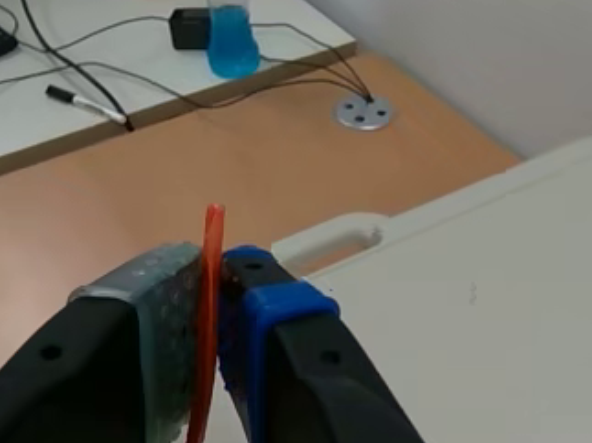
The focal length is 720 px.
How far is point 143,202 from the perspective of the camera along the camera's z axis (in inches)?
31.01

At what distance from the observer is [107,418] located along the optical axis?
92mm

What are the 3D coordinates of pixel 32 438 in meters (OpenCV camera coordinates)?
(-0.028, 0.023, 0.075)

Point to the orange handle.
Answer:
(209, 354)

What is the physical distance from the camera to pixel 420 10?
885mm

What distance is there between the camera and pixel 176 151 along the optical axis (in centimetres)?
85.4

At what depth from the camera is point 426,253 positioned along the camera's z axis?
1.363 feet

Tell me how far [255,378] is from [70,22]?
1.063m

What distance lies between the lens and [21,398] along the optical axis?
7.7 centimetres

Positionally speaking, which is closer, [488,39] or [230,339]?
[230,339]

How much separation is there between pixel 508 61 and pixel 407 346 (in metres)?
0.515

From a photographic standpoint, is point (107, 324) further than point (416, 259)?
No

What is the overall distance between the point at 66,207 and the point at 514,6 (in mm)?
520

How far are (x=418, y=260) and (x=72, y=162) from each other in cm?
55.4

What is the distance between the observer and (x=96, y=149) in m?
0.861

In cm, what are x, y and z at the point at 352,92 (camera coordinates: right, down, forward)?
(7.2, -16.4, 92.9)

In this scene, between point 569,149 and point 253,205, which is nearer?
point 569,149

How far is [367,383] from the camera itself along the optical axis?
0.281 feet
